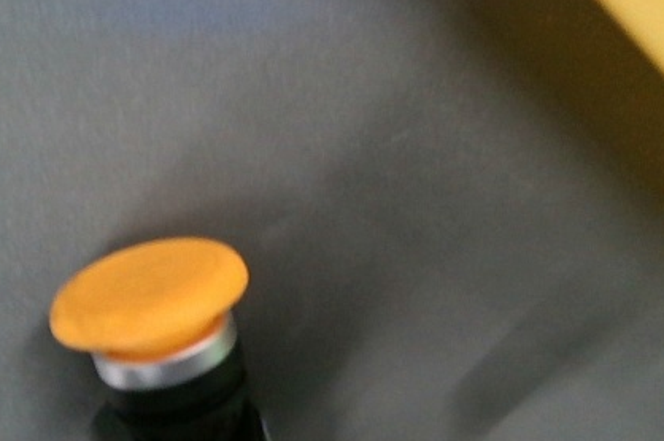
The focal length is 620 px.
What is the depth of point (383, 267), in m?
0.15
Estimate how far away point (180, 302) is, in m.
0.12
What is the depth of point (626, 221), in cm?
15.1
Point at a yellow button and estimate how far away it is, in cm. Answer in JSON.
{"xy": [154, 299], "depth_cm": 11.8}
